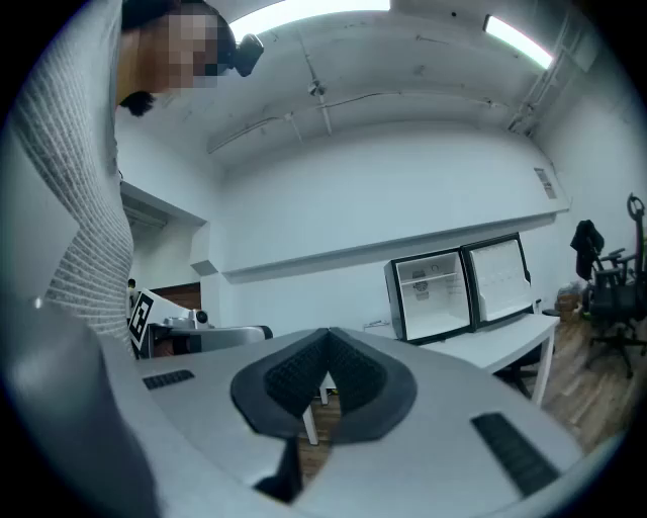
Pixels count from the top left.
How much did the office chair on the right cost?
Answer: The photo can't tell us its price.
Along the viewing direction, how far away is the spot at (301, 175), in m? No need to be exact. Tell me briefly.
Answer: About 1.7 m.
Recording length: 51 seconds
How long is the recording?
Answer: 51 seconds
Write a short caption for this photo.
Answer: Fisheye view of a white-walled workspace
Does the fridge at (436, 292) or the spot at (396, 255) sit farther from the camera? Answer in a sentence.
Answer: The more distant is the spot at (396, 255).
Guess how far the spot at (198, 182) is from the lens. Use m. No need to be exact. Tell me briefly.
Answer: 1.6 m from the camera.
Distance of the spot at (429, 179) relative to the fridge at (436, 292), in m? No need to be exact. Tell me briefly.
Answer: ~1.2 m
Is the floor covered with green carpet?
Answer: No, the floor that can be seen looks like brown wood.
